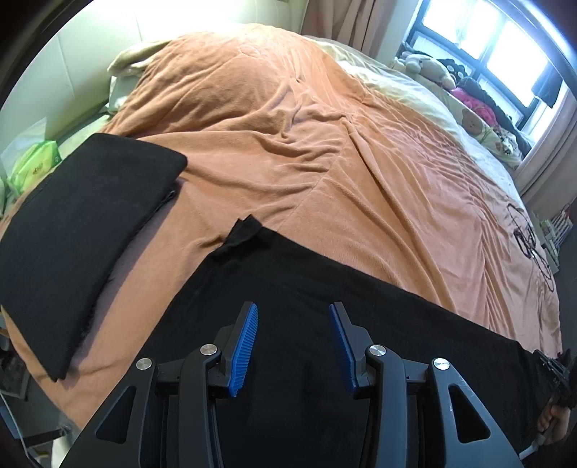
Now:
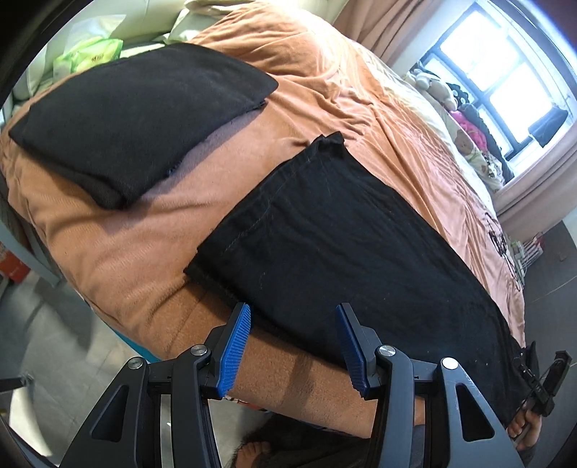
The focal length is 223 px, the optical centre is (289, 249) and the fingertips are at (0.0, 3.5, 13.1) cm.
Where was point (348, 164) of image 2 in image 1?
[278, 253]
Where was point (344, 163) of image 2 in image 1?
[272, 254]
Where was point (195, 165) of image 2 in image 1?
[103, 317]
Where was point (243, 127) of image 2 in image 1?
[152, 236]
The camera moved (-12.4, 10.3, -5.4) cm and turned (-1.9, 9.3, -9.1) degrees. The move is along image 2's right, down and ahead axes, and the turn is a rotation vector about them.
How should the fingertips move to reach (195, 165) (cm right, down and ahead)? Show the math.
Same point in image 1: (103, 317)
Lens distortion: too large to triangulate
Depth ~ 17.3 cm
Right of the camera ~ -8.3 cm
Down from the camera ~ -7.4 cm
From the fingertips = (right, down, depth) - fingertips = (-8.3, -7.4, 17.3) - (0.0, 3.5, 13.1) = (-8.3, -10.9, 4.2) cm
Would the fingertips close on that exact spot? no
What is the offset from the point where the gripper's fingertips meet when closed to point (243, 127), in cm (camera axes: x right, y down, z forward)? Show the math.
Same point in image 1: (152, 236)
Lens distortion: too large to triangulate
Depth ~ 23.6 cm
Right of the camera ~ -5.6 cm
Down from the camera ~ -14.8 cm
From the fingertips = (right, down, depth) - fingertips = (-5.6, -14.8, 23.6) - (0.0, 3.5, 13.1) = (-5.6, -18.3, 10.5) cm
Would the fingertips close on that exact spot? no
